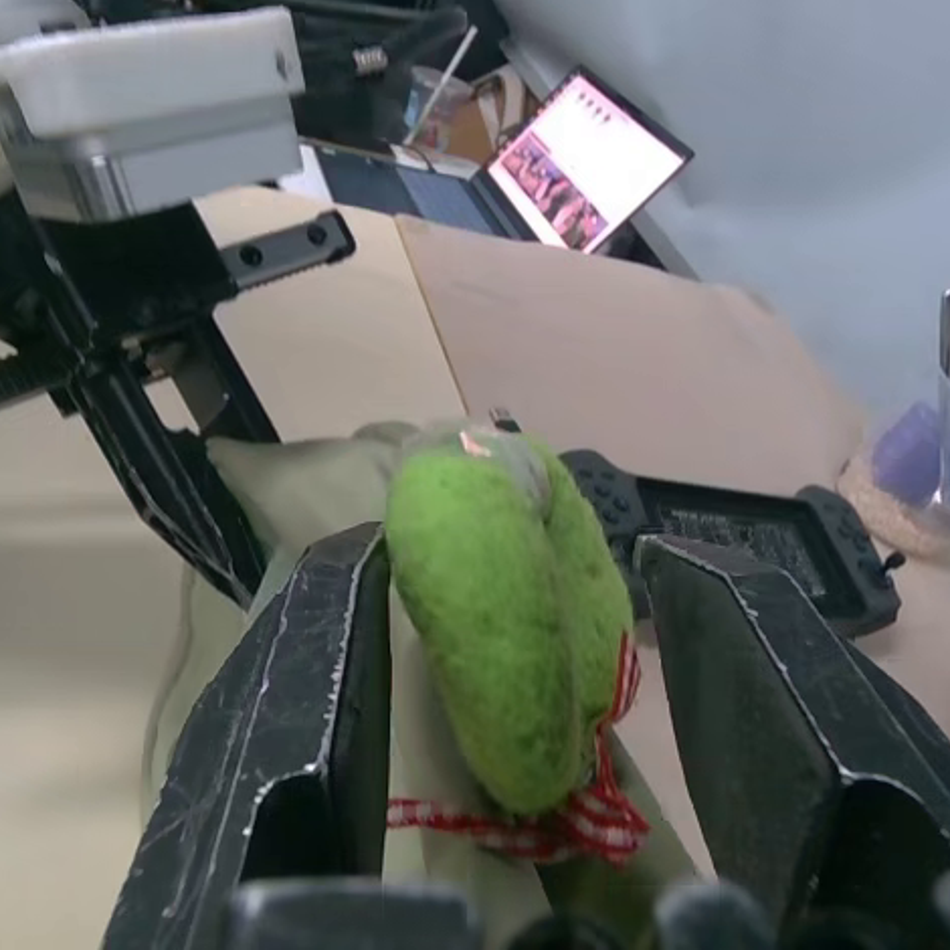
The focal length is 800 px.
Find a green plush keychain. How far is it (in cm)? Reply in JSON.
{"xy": [510, 585], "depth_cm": 8.3}
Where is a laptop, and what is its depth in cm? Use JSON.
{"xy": [585, 162], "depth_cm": 102.7}
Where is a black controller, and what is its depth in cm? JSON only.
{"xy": [811, 534], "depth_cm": 45.8}
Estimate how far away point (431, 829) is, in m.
0.105
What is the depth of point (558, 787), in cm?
9.5
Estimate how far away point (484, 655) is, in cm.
8.3
